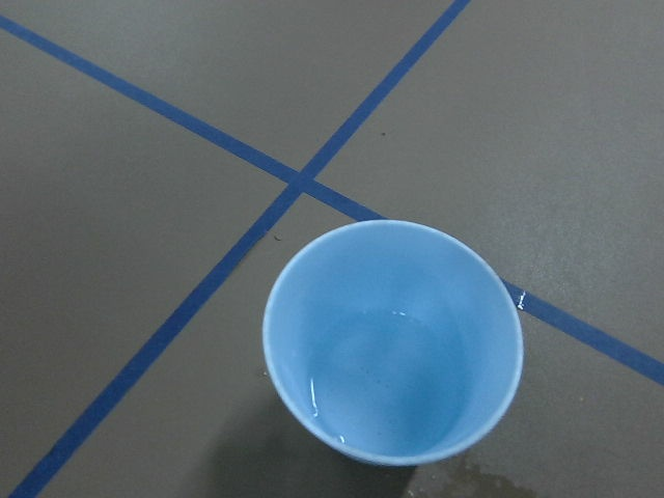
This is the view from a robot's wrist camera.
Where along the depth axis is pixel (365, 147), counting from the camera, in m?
about 0.287 meters
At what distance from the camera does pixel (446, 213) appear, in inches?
about 10.3 inches
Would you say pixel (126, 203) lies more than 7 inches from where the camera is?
yes
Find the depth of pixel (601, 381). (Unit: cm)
about 21.4 centimeters
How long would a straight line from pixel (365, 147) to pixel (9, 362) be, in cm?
about 21.8 centimeters
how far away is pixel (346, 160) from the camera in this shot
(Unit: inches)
about 11.2 inches
